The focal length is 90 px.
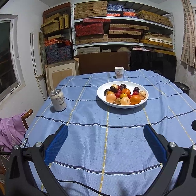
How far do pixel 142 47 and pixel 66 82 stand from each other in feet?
4.653

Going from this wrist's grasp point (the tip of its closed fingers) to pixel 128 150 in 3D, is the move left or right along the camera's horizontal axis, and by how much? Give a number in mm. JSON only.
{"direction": "right", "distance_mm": 74}

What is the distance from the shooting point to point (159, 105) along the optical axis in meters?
0.366

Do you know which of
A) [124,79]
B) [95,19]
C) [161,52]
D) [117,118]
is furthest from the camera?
[161,52]

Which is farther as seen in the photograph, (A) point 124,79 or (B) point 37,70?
(B) point 37,70

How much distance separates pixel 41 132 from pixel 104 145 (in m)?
0.245

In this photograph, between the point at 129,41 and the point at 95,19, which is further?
the point at 129,41

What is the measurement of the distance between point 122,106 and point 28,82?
1.436 m

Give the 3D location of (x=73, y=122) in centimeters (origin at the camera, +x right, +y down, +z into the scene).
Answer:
(-9.7, 9.2, 34.1)

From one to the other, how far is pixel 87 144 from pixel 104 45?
1.531 meters

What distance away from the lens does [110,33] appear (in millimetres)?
1200

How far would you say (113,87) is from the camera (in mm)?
440

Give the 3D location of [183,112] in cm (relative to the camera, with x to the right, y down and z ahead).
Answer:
(39.9, 6.6, 29.4)

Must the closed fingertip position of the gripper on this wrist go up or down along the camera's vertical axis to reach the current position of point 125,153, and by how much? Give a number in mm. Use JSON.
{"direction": "down", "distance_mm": 116}

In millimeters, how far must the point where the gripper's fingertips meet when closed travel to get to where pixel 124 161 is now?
152

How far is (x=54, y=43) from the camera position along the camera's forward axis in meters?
1.361

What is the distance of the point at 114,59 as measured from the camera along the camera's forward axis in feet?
4.623

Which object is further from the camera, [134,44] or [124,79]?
[134,44]

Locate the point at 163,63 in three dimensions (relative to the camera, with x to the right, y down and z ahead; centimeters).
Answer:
(116.0, -62.9, 127.6)

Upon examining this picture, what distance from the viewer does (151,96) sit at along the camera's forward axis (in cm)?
44.1

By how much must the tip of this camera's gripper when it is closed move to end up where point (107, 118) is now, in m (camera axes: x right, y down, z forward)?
(0.027, 0.039, 0.217)

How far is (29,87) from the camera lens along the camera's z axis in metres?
1.152

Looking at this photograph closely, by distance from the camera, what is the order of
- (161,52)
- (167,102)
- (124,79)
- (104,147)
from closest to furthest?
1. (104,147)
2. (167,102)
3. (124,79)
4. (161,52)

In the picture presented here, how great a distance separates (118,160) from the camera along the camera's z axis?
19.7 centimetres

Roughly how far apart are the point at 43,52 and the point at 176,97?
196.8cm

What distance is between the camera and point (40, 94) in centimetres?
143.8

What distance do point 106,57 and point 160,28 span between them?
1401 mm
